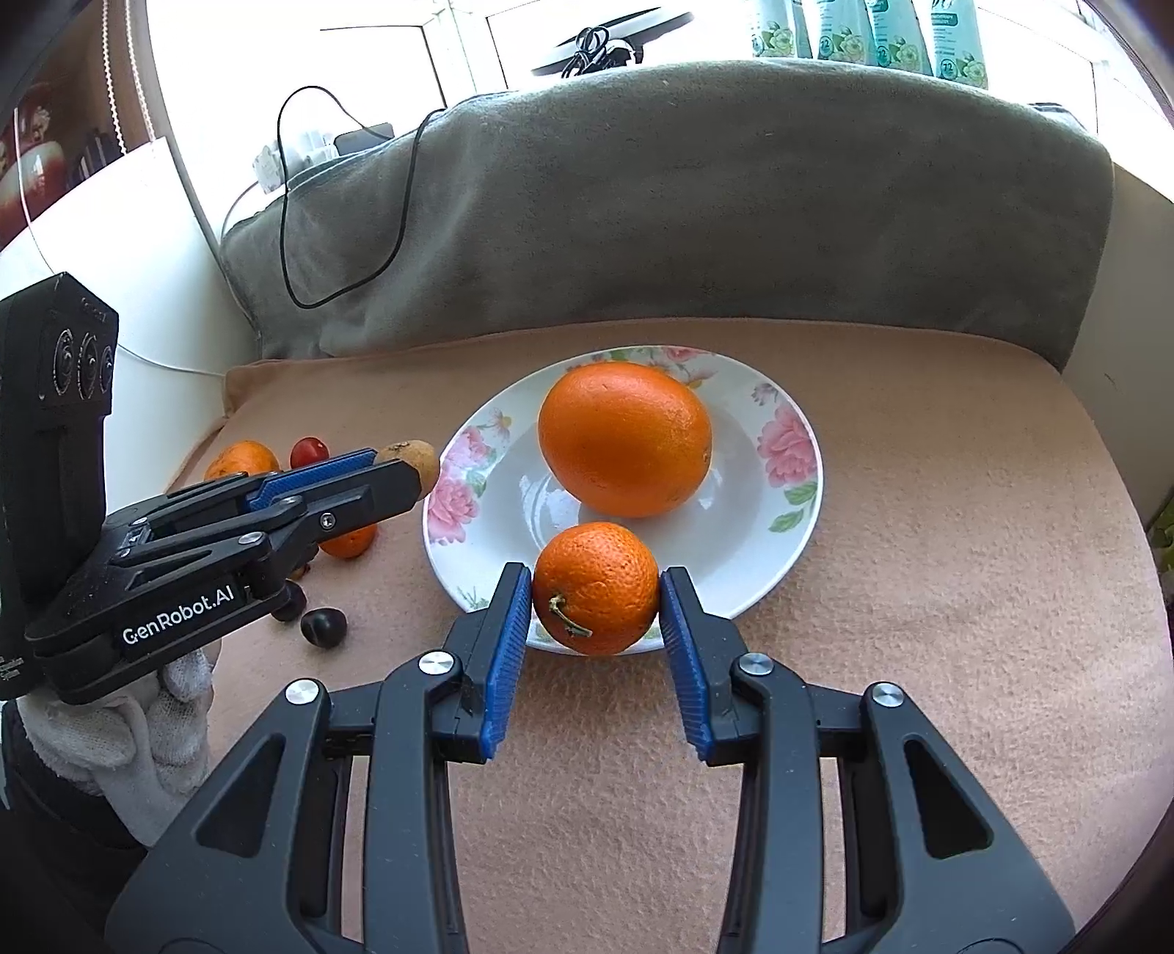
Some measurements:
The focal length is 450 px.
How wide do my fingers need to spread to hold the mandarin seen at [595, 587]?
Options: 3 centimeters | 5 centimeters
3 centimeters
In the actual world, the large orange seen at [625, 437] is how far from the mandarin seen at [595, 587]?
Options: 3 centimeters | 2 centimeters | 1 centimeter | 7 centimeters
7 centimeters
